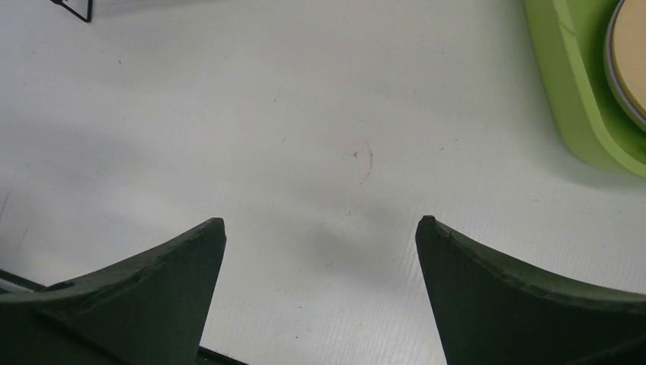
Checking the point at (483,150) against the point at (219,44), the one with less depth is the point at (483,150).
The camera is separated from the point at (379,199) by 32.8 centimeters.
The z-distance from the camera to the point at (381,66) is 34.4 centimeters.
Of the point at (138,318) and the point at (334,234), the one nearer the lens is the point at (138,318).
